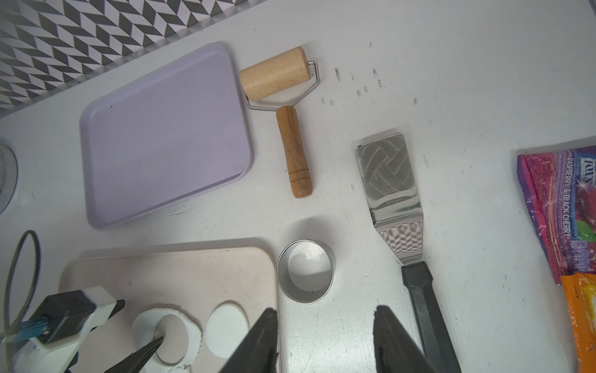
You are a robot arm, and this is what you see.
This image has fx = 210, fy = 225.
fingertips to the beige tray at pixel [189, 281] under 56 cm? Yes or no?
yes
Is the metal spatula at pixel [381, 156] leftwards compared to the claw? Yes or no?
no
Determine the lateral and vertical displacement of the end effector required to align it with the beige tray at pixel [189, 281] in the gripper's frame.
left: 17.5 cm, down: 15.4 cm
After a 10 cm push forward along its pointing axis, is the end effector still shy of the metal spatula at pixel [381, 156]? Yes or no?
yes
